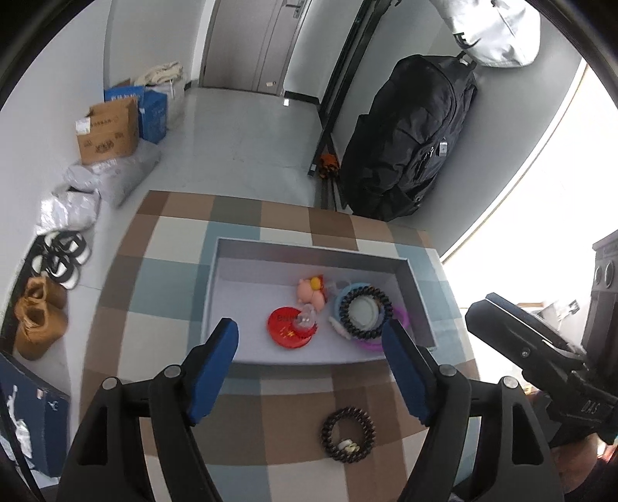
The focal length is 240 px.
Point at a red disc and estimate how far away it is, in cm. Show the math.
Position in the image: (280, 321)
Endpoints: (278, 308), (295, 348)
Apparent size = sqrt((295 - 278)^2 + (348 - 308)^2) = 43 px
Real size ≈ 4.0 cm
Distance = focal length * real size / apparent size = 240 * 4.0 / 43 = 22.3 cm
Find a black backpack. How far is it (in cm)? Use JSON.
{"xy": [400, 145], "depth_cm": 40.9}
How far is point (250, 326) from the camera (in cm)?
20.4
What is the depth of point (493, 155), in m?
0.311
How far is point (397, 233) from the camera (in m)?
0.349
